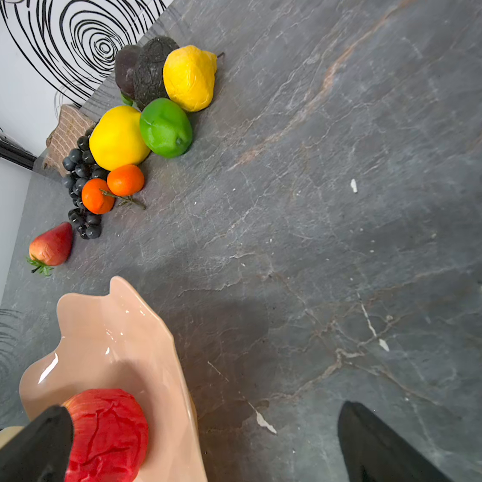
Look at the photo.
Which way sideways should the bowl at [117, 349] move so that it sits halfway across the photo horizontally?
right
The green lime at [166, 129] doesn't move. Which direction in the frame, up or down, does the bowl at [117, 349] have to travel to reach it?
up
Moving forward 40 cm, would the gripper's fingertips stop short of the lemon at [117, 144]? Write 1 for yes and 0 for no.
0
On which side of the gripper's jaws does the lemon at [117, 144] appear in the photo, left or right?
left
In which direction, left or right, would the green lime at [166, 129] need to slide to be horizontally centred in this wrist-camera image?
right
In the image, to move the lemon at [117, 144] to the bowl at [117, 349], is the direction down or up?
down
